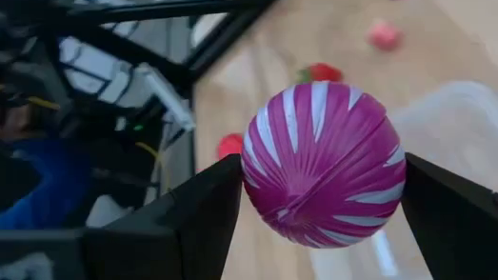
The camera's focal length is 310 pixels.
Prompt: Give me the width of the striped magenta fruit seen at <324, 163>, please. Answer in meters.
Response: 0.050 m.

